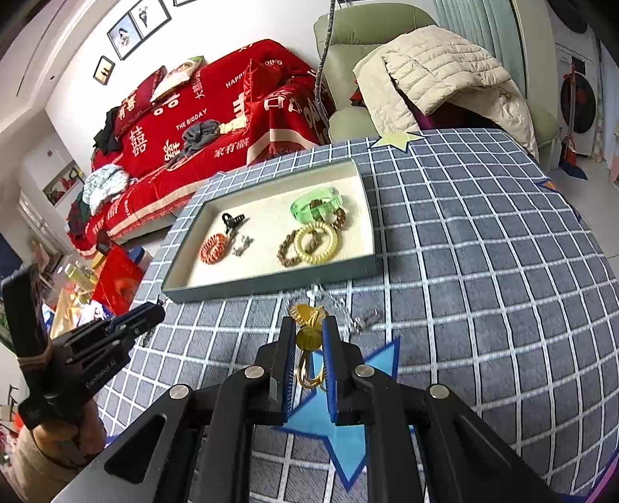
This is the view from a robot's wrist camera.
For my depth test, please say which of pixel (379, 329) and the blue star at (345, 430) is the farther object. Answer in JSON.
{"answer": "pixel (379, 329)"}
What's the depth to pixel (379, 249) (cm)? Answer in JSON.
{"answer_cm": 27.5}
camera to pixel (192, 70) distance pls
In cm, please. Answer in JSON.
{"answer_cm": 128.8}
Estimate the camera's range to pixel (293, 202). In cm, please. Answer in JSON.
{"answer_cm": 35.6}
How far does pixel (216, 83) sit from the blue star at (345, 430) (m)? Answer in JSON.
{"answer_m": 1.874}
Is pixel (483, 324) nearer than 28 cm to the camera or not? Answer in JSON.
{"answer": true}
